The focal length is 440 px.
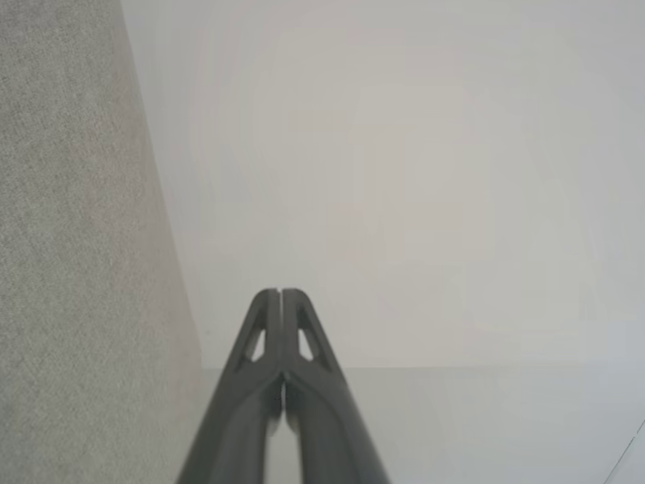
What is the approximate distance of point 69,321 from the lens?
234 millimetres

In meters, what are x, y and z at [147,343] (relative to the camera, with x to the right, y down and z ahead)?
(-0.142, 0.083, 0.351)

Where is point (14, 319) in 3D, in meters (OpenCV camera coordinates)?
(-0.140, 0.035, 0.190)

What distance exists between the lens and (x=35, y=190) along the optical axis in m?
0.209

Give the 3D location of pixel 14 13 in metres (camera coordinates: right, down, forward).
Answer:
(-0.146, -0.109, 0.201)

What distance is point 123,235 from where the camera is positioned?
31.6cm

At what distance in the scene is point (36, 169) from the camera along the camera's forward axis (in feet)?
0.696

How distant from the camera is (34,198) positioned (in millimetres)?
209

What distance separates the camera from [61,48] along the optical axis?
24.3 centimetres

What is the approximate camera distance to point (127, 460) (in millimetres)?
296

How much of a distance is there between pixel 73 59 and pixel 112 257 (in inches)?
4.93

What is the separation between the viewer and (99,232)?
10.86 inches

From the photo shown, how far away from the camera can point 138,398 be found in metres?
0.323
